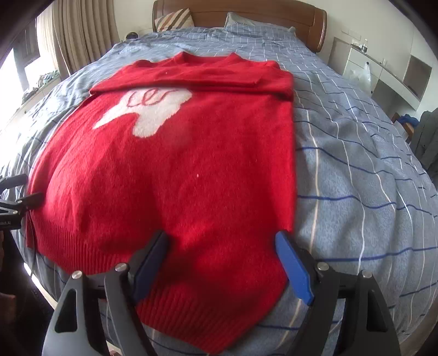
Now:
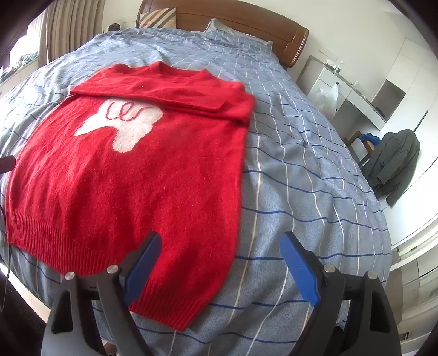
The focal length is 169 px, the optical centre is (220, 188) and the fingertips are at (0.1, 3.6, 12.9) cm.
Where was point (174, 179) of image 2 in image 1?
[210, 163]
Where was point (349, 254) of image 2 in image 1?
[416, 248]
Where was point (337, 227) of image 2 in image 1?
[404, 215]
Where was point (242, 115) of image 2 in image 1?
[284, 88]
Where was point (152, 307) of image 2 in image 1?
[179, 326]
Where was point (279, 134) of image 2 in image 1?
[327, 110]
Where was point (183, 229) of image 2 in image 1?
[225, 228]
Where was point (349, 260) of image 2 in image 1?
[415, 255]
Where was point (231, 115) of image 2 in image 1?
[272, 88]
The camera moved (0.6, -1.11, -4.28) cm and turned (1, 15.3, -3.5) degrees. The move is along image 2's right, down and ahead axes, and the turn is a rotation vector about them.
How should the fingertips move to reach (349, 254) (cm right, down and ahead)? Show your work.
In image 1: (416, 248)
Lens distortion: too large to triangulate
Depth ≈ 17.0 cm
Right of the camera ≈ 17.9 cm
Down from the camera ≈ 9.1 cm
Offset = (right, down, depth) - fingertips = (17.9, 9.1, 17.0) - (0.1, 3.6, 12.9) = (17.8, 5.5, 4.1) cm
If I closed now, would that point be between the fingertips? no
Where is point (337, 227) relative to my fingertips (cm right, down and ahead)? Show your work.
In image 1: (404, 215)
Lens distortion: too large to triangulate
Depth ≈ 18.8 cm
Right of the camera ≈ 16.1 cm
Down from the camera ≈ 5.5 cm
Offset = (right, down, depth) - fingertips = (16.1, 5.5, 18.8) - (0.1, 3.6, 12.9) = (16.0, 1.9, 5.9) cm
If I closed now, would that point be between the fingertips? no
